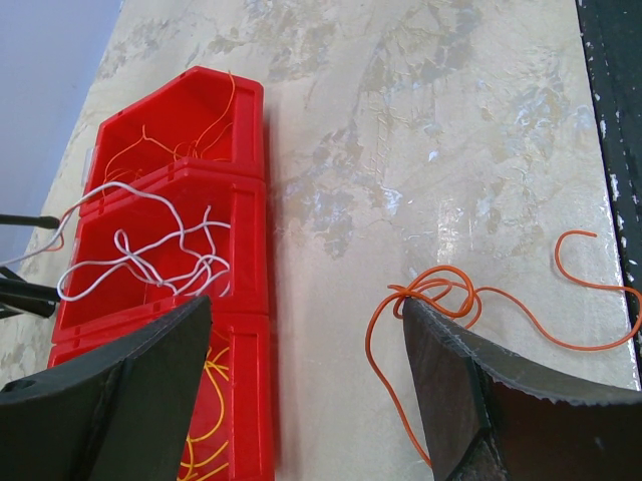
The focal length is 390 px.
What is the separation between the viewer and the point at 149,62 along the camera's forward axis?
596 mm

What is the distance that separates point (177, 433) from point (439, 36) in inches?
14.35

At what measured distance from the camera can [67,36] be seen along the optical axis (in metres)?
0.68

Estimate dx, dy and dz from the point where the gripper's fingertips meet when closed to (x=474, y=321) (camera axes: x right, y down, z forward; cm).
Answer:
(10.2, 2.5, 9.9)

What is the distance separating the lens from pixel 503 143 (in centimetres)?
28.2

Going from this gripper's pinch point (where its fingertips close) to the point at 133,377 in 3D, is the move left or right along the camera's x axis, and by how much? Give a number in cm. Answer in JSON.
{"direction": "left", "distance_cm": 3.5}

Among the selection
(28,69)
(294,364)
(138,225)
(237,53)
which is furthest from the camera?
(28,69)

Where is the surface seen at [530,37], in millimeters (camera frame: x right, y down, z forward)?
(159, -162, 303)

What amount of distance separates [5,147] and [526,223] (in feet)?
2.35

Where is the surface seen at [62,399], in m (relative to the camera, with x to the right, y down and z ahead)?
(-0.044, 0.026, 0.064)

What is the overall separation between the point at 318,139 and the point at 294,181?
47 millimetres

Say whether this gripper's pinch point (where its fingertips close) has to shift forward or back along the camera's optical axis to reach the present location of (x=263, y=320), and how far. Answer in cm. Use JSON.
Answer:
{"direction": "forward", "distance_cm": 14.0}

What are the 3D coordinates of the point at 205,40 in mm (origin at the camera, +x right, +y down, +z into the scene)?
(-171, -284, 541)

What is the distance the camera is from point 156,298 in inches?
15.24

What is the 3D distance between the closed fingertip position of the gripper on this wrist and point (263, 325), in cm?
14.8

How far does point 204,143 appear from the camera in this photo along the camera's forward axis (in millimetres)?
440

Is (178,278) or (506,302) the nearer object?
(506,302)

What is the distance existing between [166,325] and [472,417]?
0.275 feet

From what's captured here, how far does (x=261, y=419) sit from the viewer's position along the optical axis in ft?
0.85

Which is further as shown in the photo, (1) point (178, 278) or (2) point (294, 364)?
(1) point (178, 278)

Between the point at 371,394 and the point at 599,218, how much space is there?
0.18 m

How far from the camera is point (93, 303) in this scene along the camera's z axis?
1.136 ft

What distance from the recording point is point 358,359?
0.28m

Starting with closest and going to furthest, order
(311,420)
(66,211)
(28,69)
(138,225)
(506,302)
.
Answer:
(506,302)
(311,420)
(138,225)
(66,211)
(28,69)

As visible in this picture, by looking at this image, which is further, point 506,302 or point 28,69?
point 28,69

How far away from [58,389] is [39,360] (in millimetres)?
494

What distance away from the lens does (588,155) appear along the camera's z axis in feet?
0.82
